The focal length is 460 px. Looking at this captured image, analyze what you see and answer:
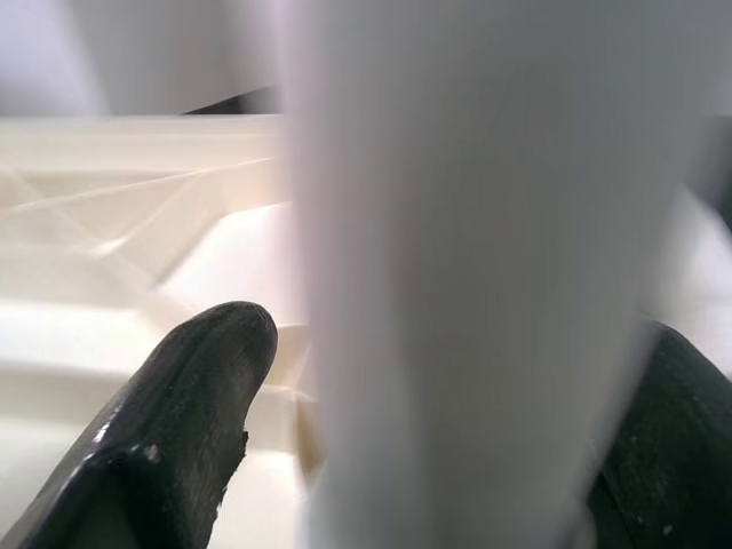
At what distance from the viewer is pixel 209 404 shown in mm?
69

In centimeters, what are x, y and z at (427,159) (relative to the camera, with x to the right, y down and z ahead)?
(0.9, -1.6, 6.6)

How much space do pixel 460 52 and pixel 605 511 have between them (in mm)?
75

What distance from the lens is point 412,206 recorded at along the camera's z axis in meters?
0.069

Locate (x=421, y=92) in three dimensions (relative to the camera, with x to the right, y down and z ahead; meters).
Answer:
(0.008, -0.025, 0.067)

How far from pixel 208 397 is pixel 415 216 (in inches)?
1.61

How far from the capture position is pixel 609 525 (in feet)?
0.246

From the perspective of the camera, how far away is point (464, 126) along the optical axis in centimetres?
6.2

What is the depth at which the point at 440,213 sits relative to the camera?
6.5cm

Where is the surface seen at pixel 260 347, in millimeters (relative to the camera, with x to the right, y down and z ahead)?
(-17, 13, 76)

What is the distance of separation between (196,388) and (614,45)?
0.247ft

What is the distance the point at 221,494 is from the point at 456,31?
80 mm

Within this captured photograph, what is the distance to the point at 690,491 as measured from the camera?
6.2 centimetres

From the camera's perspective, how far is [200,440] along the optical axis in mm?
66

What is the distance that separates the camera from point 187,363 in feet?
0.209

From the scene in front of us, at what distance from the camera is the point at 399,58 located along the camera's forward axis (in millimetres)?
70

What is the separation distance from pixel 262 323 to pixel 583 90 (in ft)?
0.188
